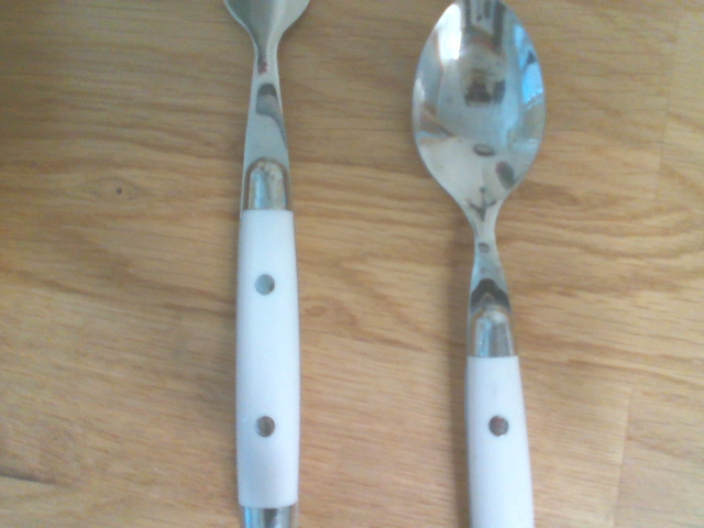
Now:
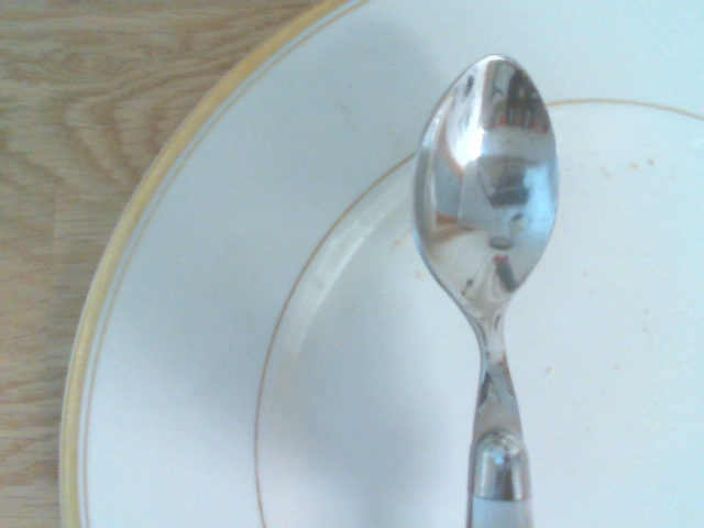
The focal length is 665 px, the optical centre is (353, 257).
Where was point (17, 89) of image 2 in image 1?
out of view
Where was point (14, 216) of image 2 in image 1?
out of view
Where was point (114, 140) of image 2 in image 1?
out of view
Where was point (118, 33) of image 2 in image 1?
out of view
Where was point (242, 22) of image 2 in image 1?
out of view
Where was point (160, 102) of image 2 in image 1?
out of view
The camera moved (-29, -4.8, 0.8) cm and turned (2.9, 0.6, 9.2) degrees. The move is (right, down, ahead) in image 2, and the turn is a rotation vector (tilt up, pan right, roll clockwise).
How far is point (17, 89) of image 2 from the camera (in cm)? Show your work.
Same point in image 1: out of view, so can't triangulate
Estimated depth ≈ 17.5 cm
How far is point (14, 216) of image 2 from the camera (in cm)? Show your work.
Same point in image 1: out of view, so can't triangulate
Estimated depth ≈ 17.3 cm
